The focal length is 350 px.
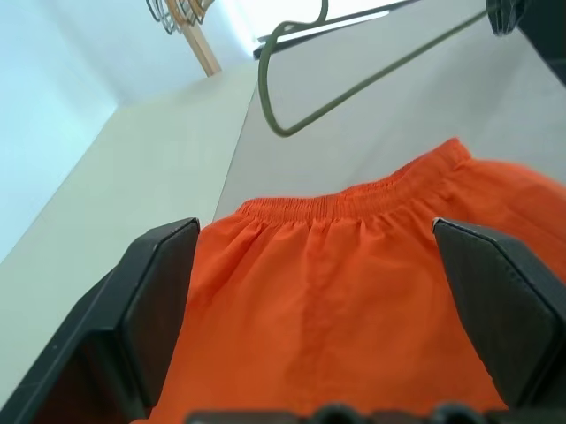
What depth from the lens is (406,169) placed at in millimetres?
320

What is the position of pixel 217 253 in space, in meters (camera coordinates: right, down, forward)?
(-0.060, 0.038, 0.324)

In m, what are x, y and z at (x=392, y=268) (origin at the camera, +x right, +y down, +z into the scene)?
(0.083, 0.042, 0.263)

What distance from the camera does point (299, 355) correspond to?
24.3cm

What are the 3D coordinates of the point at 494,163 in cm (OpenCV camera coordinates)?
(16.0, -3.7, 26.0)

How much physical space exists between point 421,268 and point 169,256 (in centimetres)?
21.9

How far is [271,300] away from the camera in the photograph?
0.923 feet

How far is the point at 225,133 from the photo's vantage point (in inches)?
22.41

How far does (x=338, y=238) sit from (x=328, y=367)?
0.11m

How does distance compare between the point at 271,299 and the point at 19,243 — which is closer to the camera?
the point at 271,299

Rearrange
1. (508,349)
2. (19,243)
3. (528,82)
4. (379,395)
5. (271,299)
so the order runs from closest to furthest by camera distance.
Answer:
(508,349), (379,395), (271,299), (528,82), (19,243)

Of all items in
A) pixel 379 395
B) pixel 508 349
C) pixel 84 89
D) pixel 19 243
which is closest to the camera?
pixel 508 349

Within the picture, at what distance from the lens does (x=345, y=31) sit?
661 mm

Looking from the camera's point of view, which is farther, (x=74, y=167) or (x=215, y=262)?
(x=74, y=167)

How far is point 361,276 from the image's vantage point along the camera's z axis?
0.877 feet

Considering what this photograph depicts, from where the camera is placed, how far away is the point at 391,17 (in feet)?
2.04

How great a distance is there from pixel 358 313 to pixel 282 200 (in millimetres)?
140

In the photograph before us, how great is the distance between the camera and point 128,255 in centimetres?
7.6

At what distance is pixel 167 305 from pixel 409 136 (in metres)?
0.37

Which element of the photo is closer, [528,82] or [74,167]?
[528,82]

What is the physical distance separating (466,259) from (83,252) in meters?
0.53

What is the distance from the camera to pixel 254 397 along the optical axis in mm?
236

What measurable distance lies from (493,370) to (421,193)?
232 mm
